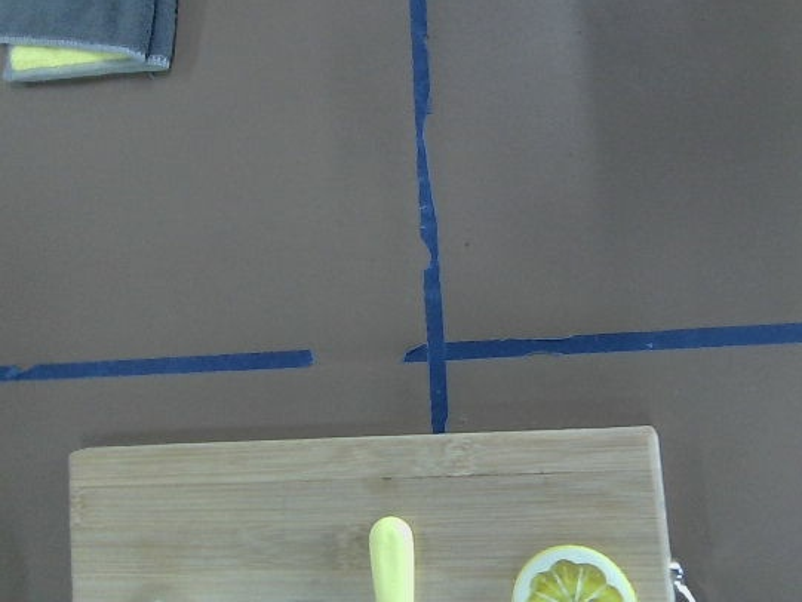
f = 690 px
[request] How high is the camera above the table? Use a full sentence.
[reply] The lens's height over the table is 366 mm.
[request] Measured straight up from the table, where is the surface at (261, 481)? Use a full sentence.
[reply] The surface at (261, 481) is 17 mm above the table.
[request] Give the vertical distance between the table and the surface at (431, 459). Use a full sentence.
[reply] Measured up from the table, the surface at (431, 459) is at 16 mm.
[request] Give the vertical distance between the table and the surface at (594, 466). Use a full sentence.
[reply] The surface at (594, 466) is 16 mm above the table.
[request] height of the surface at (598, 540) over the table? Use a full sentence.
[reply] The surface at (598, 540) is 17 mm above the table.
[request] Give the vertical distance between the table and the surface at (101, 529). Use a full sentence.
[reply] The surface at (101, 529) is 17 mm above the table.
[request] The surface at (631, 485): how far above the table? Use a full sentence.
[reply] Relative to the table, the height of the surface at (631, 485) is 16 mm.
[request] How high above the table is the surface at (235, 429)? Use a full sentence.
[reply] Measured up from the table, the surface at (235, 429) is at 0 mm.
